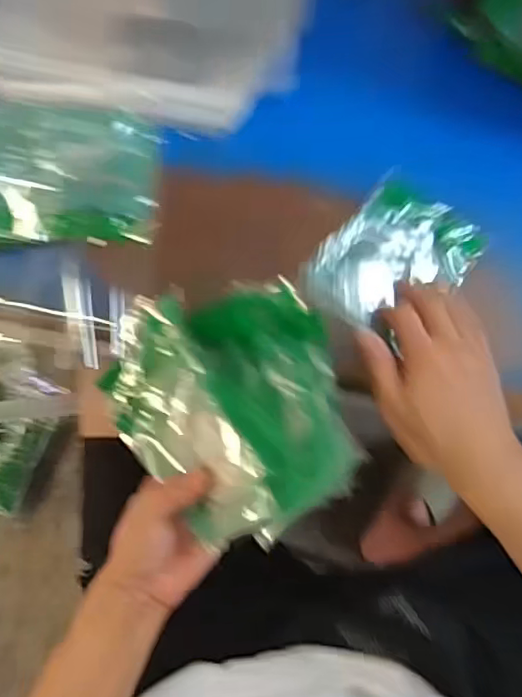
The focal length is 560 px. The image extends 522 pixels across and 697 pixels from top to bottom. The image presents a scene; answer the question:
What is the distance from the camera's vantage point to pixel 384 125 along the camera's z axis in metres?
0.662

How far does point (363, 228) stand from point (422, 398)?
177 mm

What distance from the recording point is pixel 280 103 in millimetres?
696

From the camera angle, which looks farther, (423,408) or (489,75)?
(489,75)

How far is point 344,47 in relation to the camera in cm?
64.9

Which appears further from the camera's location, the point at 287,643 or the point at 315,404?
the point at 287,643

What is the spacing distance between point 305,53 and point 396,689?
660 mm

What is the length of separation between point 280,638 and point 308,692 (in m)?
0.058

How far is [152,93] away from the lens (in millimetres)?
559

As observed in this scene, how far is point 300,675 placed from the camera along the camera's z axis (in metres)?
0.469

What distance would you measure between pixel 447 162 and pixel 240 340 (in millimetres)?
385

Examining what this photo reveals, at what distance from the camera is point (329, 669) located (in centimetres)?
46.9

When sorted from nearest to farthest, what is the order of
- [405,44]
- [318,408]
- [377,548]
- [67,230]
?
1. [318,408]
2. [67,230]
3. [405,44]
4. [377,548]

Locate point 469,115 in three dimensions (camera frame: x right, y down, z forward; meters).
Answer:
(0.225, -0.252, 0.599)

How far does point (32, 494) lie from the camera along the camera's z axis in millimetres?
1122

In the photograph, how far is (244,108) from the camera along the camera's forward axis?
21.36 inches

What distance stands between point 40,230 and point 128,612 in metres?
0.321

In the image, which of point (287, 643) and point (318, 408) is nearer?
point (318, 408)

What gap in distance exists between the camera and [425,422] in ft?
1.282

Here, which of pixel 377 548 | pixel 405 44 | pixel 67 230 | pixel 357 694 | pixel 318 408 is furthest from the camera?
pixel 377 548

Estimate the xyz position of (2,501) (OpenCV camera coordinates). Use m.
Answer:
(-0.518, 0.303, 1.121)

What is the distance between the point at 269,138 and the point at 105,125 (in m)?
0.256

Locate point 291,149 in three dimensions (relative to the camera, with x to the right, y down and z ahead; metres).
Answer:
(0.039, -0.258, 0.716)
